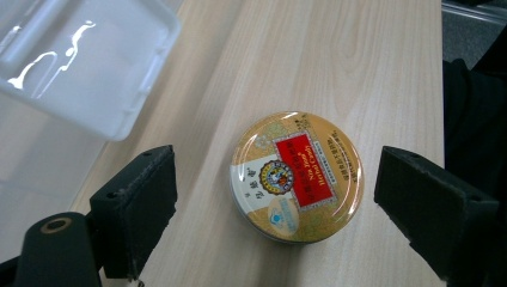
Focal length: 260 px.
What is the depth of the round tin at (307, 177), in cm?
13.5
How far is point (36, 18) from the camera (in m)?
0.086
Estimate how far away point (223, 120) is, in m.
0.170
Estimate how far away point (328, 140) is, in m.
0.141
